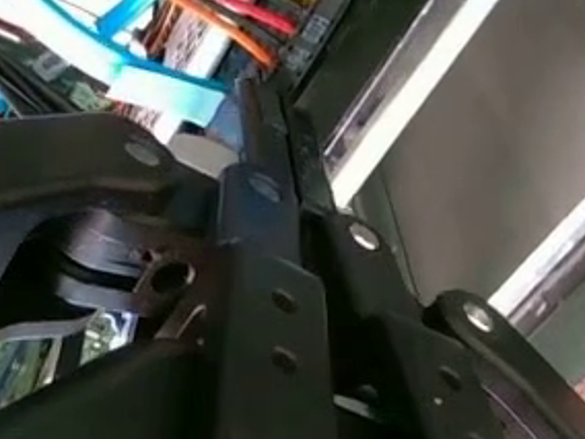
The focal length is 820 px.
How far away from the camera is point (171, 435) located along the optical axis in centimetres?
7.8

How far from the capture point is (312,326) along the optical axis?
9.2 cm

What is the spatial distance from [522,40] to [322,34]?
0.404 feet

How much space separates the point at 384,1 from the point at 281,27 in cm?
2.1

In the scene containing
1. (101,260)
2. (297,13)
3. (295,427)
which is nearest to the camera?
(295,427)

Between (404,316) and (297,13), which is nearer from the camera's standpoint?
(404,316)

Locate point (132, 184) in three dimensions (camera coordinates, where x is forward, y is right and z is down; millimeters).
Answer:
(106, -21, -5)

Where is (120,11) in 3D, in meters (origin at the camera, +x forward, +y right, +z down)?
(0.248, -0.054, -0.065)

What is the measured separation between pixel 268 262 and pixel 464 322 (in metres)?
0.03

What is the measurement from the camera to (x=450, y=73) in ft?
0.97

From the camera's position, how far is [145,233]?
11.1cm

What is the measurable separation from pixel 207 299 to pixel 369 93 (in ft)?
0.27

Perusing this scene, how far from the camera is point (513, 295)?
0.585ft

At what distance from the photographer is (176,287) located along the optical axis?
4.34 inches

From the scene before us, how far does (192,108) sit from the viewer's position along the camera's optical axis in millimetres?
167

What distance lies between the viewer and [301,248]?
0.394 feet

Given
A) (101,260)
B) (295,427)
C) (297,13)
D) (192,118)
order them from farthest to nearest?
(192,118) → (297,13) → (101,260) → (295,427)

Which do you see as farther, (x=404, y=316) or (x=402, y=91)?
(x=402, y=91)

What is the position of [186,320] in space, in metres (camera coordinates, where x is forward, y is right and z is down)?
(0.098, -0.013, 0.012)

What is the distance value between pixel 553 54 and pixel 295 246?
14.7 cm

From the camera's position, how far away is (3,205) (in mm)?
91

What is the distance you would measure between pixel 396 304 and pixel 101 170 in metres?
0.04

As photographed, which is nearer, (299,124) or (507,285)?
(299,124)
